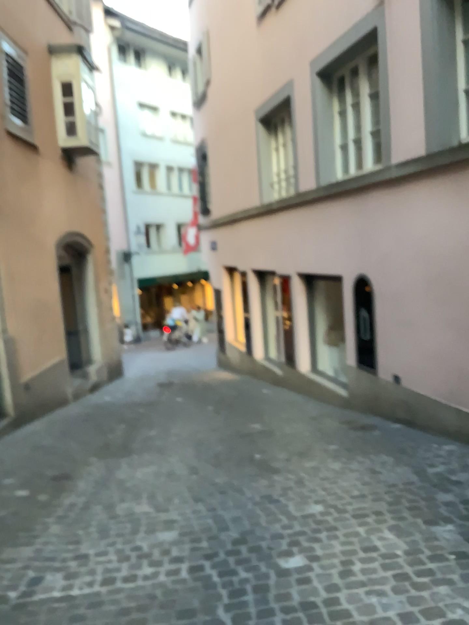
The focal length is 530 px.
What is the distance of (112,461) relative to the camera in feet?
15.8

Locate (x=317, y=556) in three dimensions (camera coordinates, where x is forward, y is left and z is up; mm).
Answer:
(2652, -422, -1259)

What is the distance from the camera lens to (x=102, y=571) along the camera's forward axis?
279 cm

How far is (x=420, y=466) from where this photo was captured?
3883 millimetres

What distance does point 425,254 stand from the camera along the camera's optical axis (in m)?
4.61

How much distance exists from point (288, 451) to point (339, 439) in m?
0.54

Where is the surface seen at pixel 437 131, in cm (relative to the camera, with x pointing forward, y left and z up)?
(434, -167, 143)

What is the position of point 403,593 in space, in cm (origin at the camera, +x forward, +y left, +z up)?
(225, -72, -122)

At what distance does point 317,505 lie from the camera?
3.33 meters

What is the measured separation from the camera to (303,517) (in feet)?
10.4

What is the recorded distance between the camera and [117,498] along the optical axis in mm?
3891

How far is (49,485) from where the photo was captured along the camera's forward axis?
428 cm

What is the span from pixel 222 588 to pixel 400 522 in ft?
3.57

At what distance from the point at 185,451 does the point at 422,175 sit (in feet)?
10.6

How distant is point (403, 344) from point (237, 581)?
304 cm

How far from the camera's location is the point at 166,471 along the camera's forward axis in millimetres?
4406

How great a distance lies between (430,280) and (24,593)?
379cm
